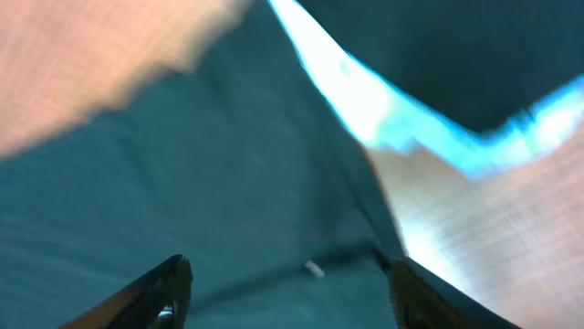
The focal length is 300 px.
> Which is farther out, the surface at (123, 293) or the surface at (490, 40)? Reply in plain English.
My answer is the surface at (490, 40).
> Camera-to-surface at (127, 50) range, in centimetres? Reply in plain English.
Its depth is about 22.1 cm.
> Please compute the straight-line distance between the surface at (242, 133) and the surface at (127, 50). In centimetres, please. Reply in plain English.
It comes to 11.1 cm.
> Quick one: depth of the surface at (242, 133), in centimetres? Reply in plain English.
Approximately 20.6 cm.
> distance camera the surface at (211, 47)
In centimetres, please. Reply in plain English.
The depth is 19.9 cm.
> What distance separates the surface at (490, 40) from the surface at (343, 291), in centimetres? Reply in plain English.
About 17.5 cm, straight-line.
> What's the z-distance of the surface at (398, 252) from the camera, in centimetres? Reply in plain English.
Around 19.0 cm.
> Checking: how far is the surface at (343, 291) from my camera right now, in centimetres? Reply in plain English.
I'd say 20.8 cm.
